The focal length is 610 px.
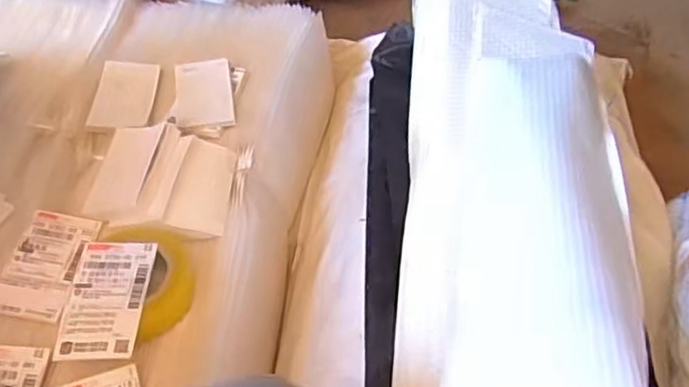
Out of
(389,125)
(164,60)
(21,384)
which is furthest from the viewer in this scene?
(164,60)

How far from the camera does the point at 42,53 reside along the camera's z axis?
2.761 feet

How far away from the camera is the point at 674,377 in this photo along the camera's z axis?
58.9 centimetres

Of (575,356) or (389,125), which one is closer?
(575,356)

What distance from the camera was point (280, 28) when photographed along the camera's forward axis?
3.033ft

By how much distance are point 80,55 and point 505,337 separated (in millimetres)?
685

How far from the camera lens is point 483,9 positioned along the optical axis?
83.5 cm

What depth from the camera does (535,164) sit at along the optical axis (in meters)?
0.600

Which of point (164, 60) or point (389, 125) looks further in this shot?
point (164, 60)

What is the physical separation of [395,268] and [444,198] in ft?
0.294

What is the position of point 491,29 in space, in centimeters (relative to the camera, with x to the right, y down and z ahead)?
(19.7, -22.0, 81.7)

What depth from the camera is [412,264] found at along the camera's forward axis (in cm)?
61.3

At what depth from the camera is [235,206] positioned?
2.270ft

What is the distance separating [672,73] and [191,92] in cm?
96.1

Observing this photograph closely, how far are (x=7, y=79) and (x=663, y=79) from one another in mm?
1167

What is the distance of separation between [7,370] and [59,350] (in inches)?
2.01

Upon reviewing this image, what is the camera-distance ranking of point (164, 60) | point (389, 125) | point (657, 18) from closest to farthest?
point (389, 125)
point (164, 60)
point (657, 18)

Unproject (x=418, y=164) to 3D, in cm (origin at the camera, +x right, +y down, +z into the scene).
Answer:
(8.3, -3.3, 68.5)

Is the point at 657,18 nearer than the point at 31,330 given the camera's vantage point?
No

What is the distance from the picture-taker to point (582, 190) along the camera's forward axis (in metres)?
0.571

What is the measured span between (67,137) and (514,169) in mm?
560

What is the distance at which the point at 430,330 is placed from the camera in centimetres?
54.8

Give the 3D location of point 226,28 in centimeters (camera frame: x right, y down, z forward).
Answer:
(-18.1, -25.3, 92.6)
